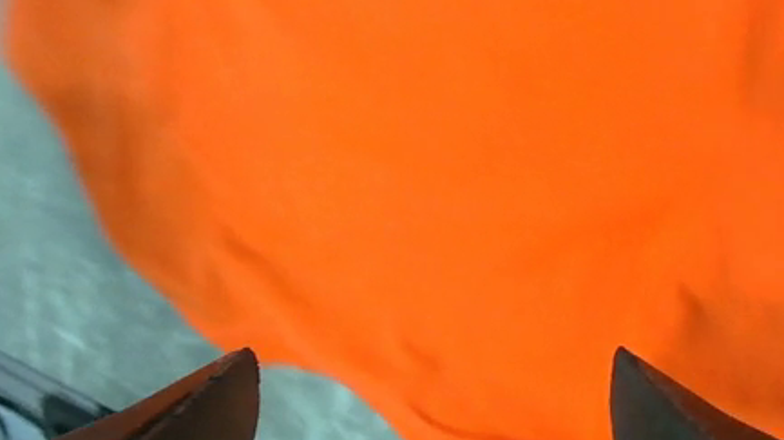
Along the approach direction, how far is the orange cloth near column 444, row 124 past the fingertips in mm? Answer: 160 mm
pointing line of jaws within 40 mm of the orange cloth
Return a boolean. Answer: false
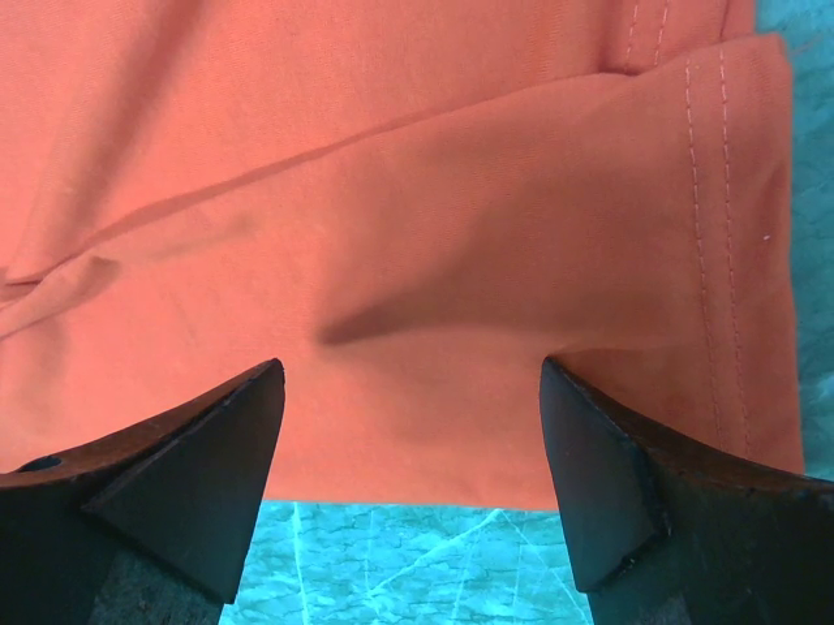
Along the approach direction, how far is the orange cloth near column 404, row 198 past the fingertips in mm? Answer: 32 mm
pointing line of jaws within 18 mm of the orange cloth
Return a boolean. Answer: false
